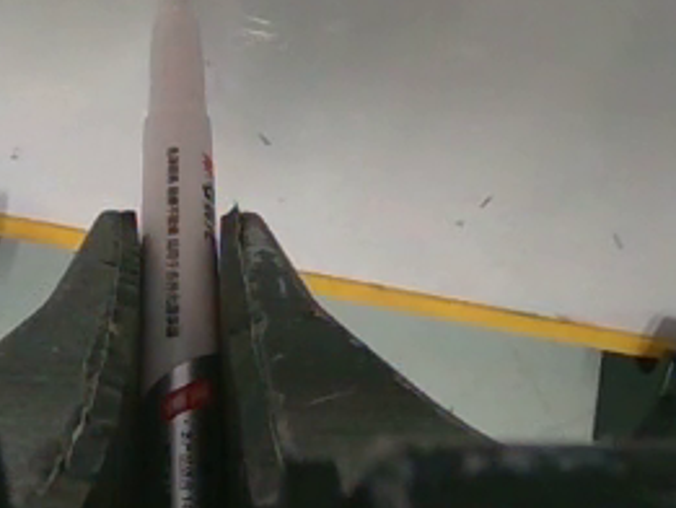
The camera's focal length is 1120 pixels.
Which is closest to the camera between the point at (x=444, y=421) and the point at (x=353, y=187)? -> the point at (x=444, y=421)
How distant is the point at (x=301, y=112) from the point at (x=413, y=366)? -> around 0.078 metres
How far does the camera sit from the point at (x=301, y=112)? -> around 0.205 metres
